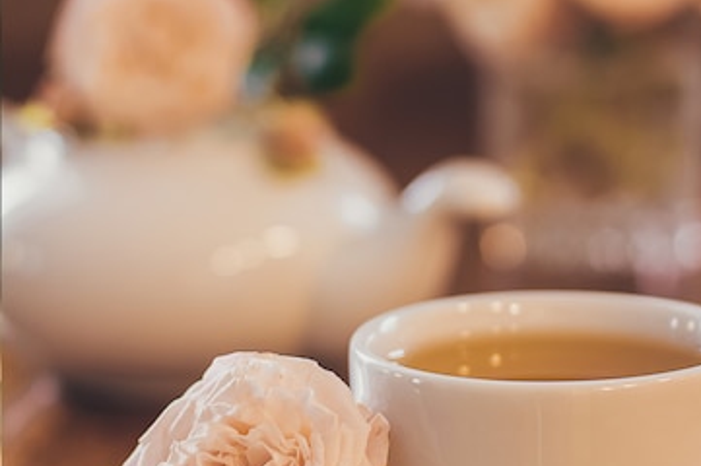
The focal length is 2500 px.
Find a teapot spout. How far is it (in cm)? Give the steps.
Position in the image: (408, 247)
Endpoints: (309, 332), (500, 167)
Apparent span = sqrt((500 - 309)^2 + (332 - 167)^2) = 252 px
Real span ≈ 7.2 cm
Depth = focal length * real span / apparent span = 2500 * 7.2 / 252 = 71.4 cm
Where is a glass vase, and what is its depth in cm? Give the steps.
Position in the image: (608, 160)
Endpoints: (573, 284), (647, 32)
Apparent span = sqrt((647 - 573)^2 + (284 - 32)^2) = 263 px
Real span ≈ 10.3 cm
Depth = focal length * real span / apparent span = 2500 * 10.3 / 263 = 97.9 cm
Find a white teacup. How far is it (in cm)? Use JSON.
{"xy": [567, 455], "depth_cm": 48.9}
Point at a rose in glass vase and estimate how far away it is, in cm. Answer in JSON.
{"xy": [608, 45], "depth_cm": 98.0}
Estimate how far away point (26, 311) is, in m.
0.693
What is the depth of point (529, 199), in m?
0.995
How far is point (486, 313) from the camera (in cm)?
54.3
